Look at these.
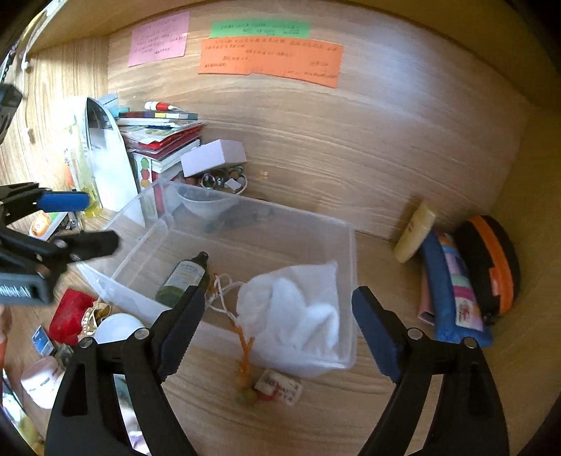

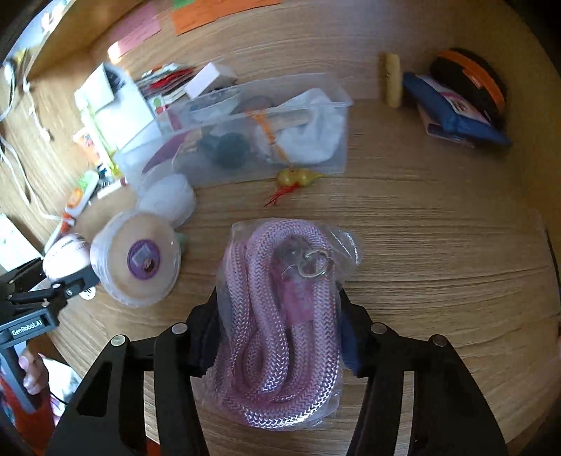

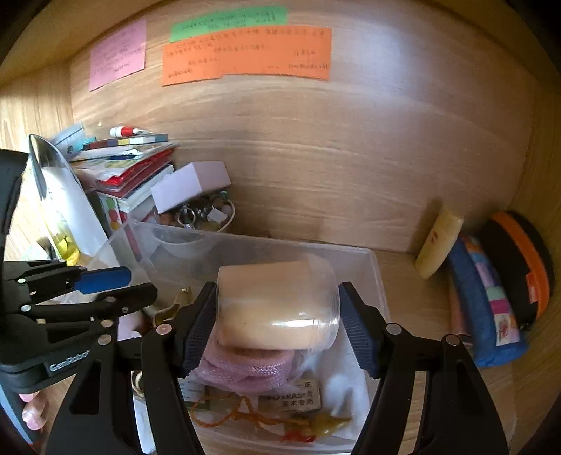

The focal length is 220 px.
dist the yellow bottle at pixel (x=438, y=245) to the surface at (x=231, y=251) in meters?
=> 0.241 meters
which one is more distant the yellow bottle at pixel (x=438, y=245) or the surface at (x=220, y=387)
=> The yellow bottle at pixel (x=438, y=245)
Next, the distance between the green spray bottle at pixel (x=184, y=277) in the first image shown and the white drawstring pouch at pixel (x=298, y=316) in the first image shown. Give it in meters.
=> 0.108 meters
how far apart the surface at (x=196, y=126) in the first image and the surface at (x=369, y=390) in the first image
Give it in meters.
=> 0.400 meters
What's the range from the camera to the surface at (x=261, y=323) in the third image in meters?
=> 0.107 meters
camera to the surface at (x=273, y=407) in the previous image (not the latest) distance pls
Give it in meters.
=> 0.069 meters
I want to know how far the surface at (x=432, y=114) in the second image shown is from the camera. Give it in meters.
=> 0.189 meters
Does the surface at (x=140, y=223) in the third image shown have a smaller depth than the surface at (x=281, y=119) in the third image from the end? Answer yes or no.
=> Yes
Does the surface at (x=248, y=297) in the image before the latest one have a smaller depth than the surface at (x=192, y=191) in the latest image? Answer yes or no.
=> Yes
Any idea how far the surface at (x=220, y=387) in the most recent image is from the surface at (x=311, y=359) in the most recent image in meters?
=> 0.062 meters
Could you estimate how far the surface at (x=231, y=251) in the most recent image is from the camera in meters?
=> 0.201 meters
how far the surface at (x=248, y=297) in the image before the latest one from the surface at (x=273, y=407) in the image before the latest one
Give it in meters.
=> 0.053 meters
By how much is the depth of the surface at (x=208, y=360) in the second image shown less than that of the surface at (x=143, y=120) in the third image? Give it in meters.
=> 0.166 meters
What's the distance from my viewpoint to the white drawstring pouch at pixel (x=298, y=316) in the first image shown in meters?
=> 0.168 meters
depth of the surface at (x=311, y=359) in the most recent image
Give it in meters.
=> 0.125 meters
